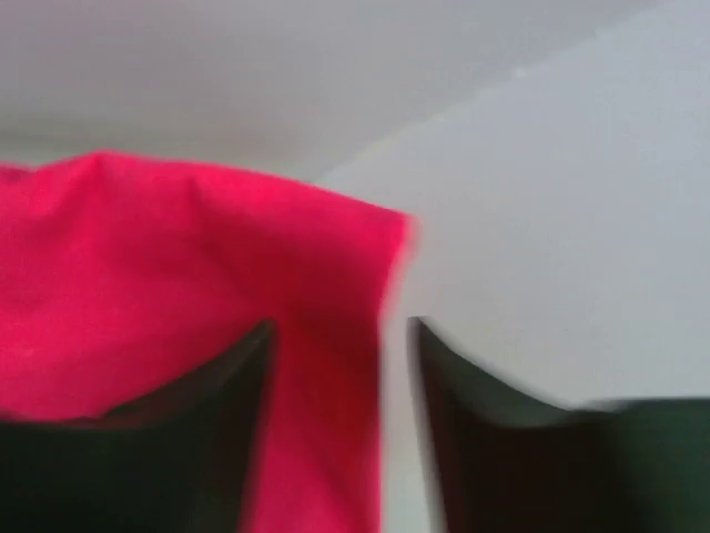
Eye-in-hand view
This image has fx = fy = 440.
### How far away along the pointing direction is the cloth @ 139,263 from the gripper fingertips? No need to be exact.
about 3 centimetres

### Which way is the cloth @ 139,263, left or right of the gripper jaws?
left

